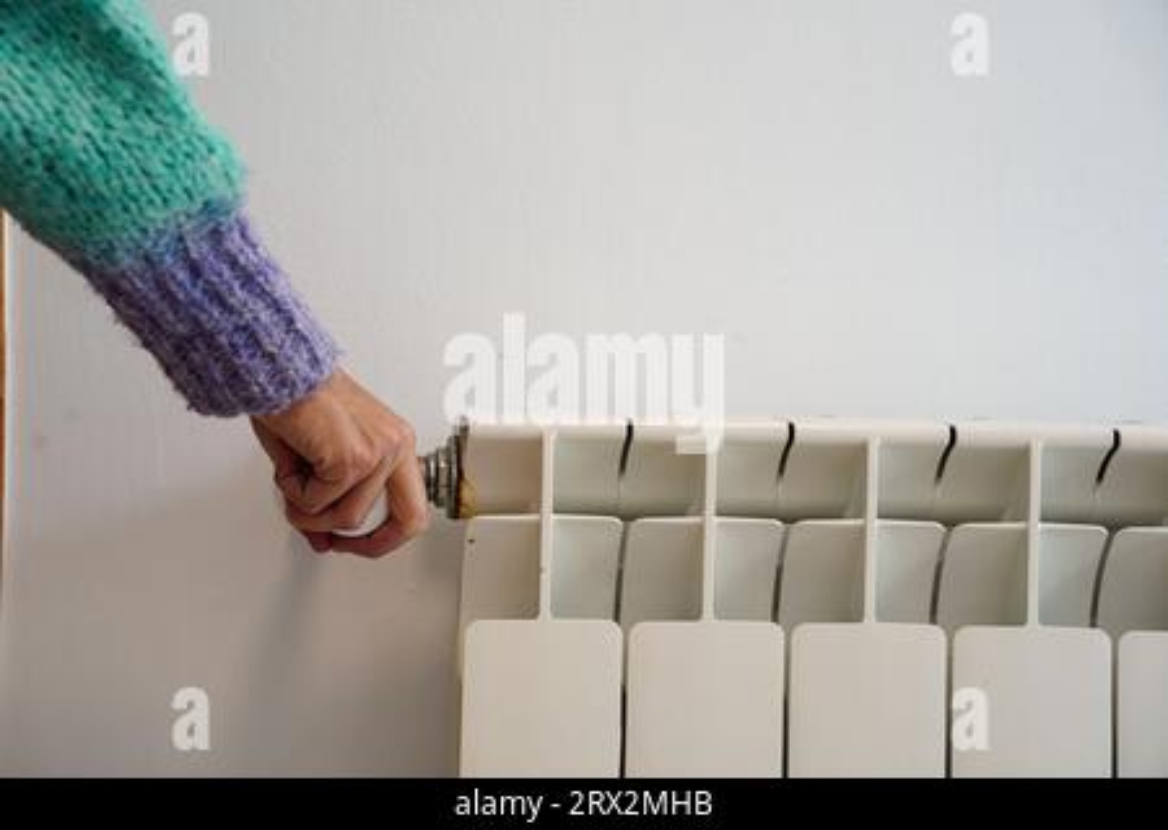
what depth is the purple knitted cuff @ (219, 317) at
About 2.7 ft
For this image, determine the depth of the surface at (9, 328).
About 4.0 ft
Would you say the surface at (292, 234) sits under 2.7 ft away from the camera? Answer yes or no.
No
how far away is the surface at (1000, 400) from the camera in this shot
About 4.1 ft
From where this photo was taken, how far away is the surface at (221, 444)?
About 4.0 ft
